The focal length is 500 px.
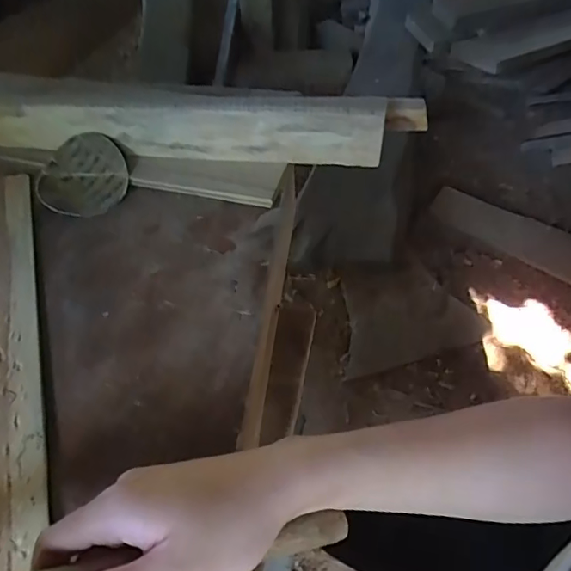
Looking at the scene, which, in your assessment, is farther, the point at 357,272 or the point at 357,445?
the point at 357,272

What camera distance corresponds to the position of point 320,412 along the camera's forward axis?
3.625 ft

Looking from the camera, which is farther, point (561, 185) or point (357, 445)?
point (561, 185)

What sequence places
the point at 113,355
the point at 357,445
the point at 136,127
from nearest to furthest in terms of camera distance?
the point at 357,445 → the point at 113,355 → the point at 136,127

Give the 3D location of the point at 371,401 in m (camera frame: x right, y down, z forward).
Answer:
(0.195, 0.261, 1.135)

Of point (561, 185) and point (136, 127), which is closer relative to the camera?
point (136, 127)

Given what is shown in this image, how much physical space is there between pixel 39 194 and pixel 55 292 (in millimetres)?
128

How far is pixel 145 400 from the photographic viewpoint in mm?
369

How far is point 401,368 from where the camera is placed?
3.836 ft

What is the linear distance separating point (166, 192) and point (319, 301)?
2.838 ft

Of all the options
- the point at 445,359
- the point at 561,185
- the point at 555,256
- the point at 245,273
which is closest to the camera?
the point at 245,273

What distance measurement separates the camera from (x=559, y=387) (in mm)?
1120

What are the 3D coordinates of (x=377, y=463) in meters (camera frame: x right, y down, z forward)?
(0.055, 0.106, 0.298)

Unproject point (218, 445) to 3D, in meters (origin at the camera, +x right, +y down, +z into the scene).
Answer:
(-0.046, 0.111, 0.348)

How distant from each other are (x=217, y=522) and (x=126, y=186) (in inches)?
13.73

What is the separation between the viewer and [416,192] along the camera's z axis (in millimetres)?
1471

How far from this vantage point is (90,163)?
51.1cm

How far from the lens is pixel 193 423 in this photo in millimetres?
359

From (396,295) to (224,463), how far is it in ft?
3.489

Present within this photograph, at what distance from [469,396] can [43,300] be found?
968 mm

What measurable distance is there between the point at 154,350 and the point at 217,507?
0.162 m

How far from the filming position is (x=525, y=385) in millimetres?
1123

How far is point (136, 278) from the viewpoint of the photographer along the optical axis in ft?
1.441
